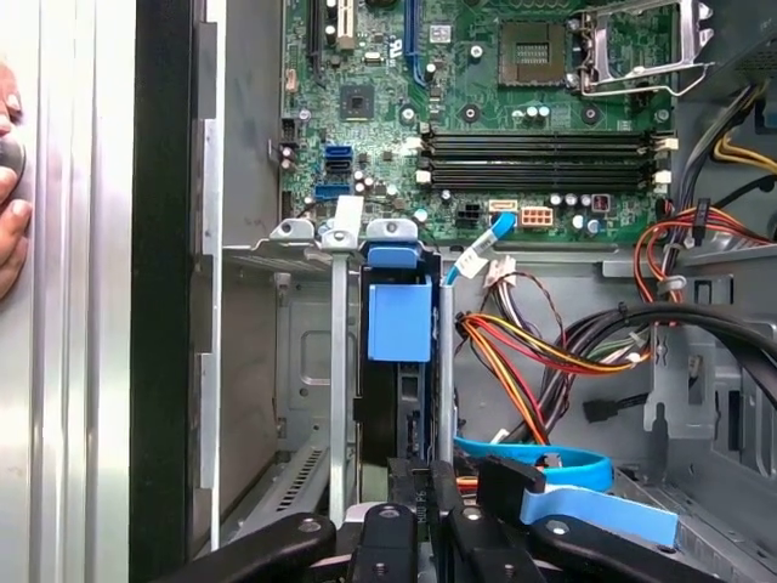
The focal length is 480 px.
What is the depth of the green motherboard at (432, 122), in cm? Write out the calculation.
Physical size ≈ 24.2 cm
Edge pixels: (283, 122), (671, 122)
Size in the image = 671 − 283 = 388 px
Depth = focal length × physical size / size in the image = 480 × 24.2 / 388 = 29.9 cm
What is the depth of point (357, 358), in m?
0.172
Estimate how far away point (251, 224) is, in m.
0.263
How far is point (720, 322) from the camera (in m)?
0.221
